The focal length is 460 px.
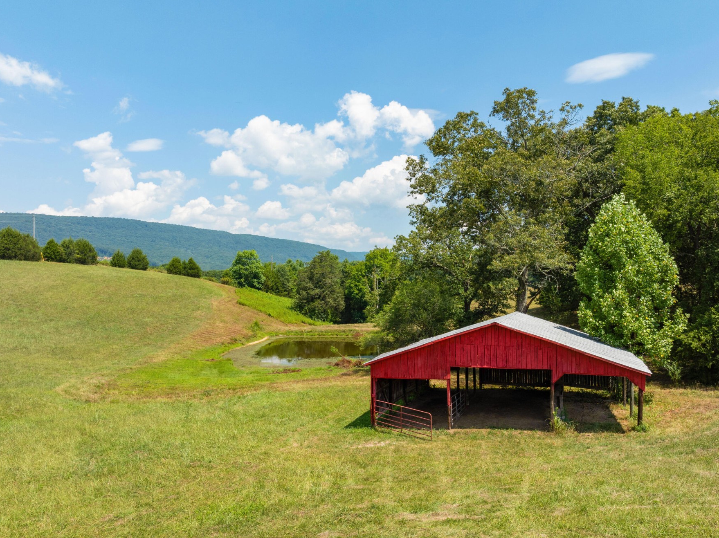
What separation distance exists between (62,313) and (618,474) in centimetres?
6277

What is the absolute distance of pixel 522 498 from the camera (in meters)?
13.2

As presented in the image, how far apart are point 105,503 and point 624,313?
25.7 metres

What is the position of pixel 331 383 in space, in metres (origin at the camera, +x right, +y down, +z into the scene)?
(-2.24, 9.35, 37.62)

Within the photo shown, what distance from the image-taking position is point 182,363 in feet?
154

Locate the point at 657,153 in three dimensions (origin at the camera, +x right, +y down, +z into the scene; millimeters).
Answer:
(21876, -8469, 34178)

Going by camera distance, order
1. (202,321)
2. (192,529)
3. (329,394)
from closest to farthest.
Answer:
(192,529) < (329,394) < (202,321)

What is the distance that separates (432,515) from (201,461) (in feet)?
35.6

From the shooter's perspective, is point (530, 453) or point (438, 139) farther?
point (438, 139)

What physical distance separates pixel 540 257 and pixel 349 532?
27396 millimetres

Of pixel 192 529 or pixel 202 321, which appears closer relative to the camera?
pixel 192 529

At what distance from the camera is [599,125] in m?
48.8

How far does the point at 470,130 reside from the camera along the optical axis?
4263 cm

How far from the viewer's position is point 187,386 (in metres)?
37.4

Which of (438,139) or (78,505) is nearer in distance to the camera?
(78,505)

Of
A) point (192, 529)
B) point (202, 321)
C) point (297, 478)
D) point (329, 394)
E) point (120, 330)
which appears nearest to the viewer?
point (192, 529)

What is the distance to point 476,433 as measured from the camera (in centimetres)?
2147

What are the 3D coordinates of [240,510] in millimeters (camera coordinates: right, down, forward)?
(-3611, 7340, 13901)

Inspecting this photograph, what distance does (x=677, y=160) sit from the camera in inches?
1315

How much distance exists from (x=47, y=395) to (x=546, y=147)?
42934 millimetres

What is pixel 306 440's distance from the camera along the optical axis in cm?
2183

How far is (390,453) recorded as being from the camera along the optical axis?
62.8ft

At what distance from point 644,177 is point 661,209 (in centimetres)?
340
